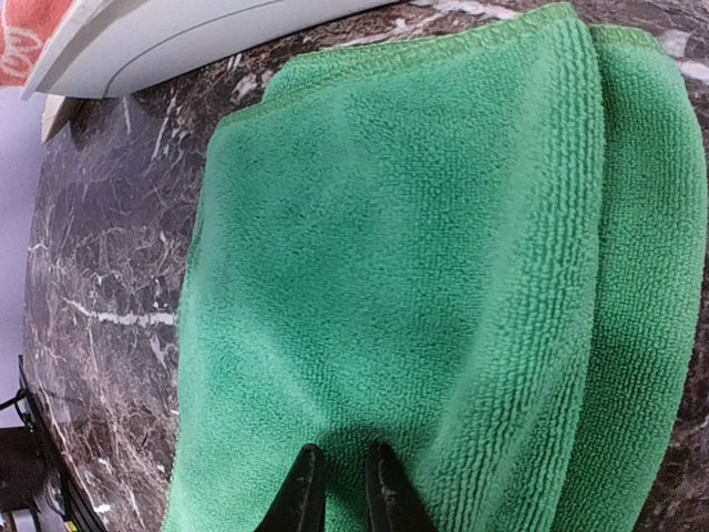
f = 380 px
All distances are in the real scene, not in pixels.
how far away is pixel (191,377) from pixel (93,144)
about 25.5 centimeters
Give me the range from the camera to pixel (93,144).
about 26.5 centimeters
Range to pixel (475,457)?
about 6.8 centimeters
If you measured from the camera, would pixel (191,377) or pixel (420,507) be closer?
pixel (420,507)
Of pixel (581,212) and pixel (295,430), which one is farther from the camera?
pixel (295,430)
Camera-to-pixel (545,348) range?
about 6.2 centimeters
